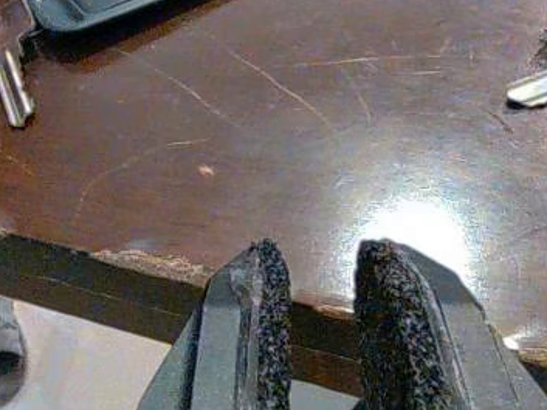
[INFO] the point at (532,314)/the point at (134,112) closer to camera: the point at (532,314)
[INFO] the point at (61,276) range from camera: 148 mm
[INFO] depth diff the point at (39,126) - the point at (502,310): 51 mm
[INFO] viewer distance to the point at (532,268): 123 mm
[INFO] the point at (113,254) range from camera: 137 mm
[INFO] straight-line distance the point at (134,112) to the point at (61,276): 48 mm
